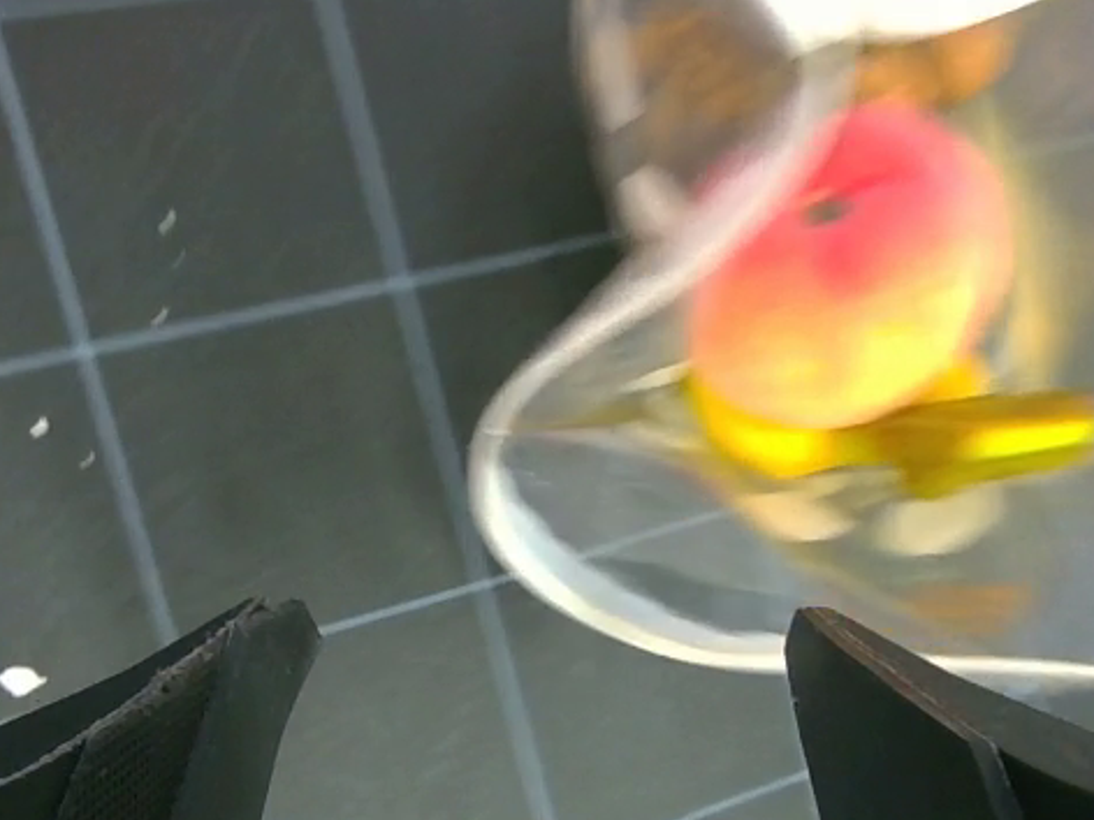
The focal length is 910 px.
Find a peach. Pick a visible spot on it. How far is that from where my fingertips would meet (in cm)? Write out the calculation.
Where the fingertips would meet: at (540, 633), depth: about 14.9 cm
Peach: at (870, 286), depth: about 21.2 cm
Ahead = object depth - fingertip depth = 21.2 - 14.9 = 6.3 cm
Right of the fingertips: about 7.6 cm
Down from the fingertips: about -7.3 cm
Total distance = sqrt(ahead^2 + right^2 + down^2) = sqrt(6.3^2 + 7.6^2 + (-7.3)^2) = 12.3 cm
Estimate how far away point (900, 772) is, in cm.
10.4
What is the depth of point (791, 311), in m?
0.216
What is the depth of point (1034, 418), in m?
0.218
